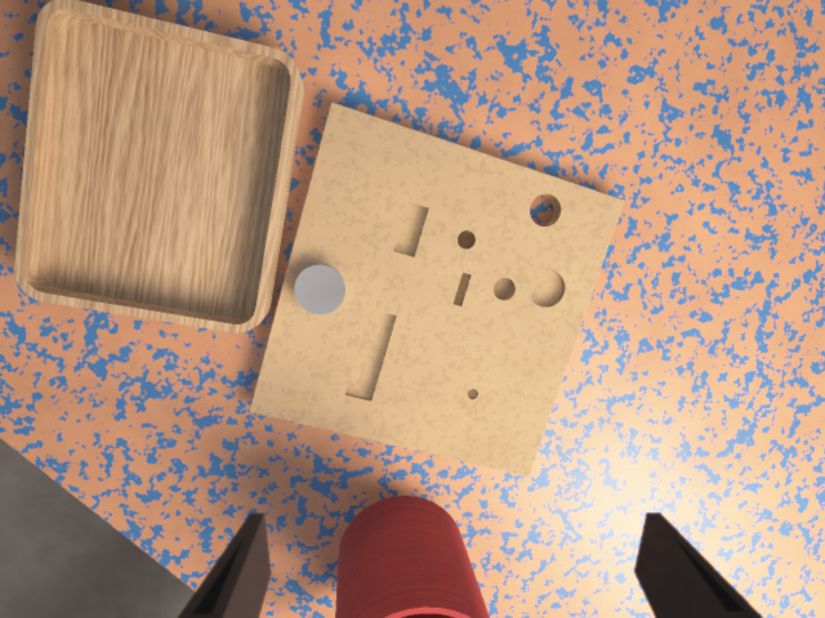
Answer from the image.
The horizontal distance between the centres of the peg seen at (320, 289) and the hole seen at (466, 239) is 8.7 cm.
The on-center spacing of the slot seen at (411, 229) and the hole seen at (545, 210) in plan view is 7.8 cm.
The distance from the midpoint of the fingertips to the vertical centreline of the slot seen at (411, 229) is 6.0 cm.
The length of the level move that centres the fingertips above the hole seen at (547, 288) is 9.7 cm.
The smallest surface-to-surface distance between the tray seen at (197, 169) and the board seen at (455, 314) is 0.5 cm.
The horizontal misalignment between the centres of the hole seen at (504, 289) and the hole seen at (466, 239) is 3.7 cm.
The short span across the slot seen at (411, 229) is 1.2 cm.
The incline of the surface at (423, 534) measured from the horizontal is 90 deg.
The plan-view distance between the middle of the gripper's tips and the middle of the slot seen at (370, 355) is 1.7 cm.
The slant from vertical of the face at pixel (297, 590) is 90 deg.
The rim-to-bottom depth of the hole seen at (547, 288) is 0.4 cm.
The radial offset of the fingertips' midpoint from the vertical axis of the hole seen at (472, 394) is 6.4 cm.
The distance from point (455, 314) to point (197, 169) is 16.3 cm.
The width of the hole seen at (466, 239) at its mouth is 1.1 cm.
